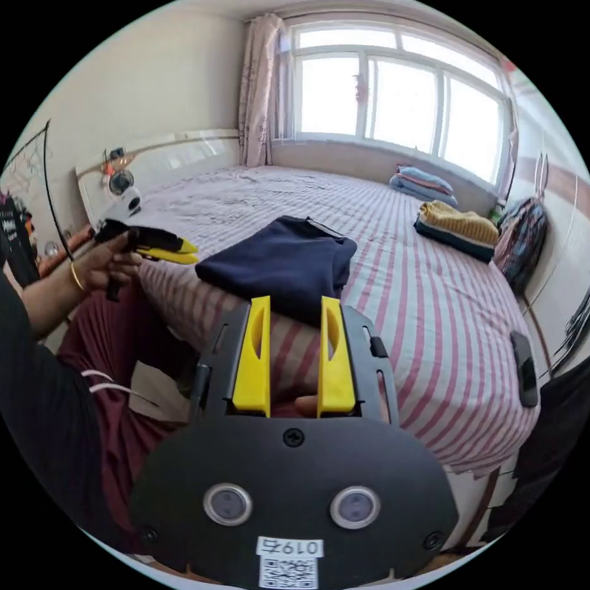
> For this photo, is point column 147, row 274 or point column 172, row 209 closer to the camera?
Closer: point column 147, row 274
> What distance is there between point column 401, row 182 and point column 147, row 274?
Roughly 1.883 metres.
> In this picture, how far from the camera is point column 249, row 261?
Depth: 0.350 metres.
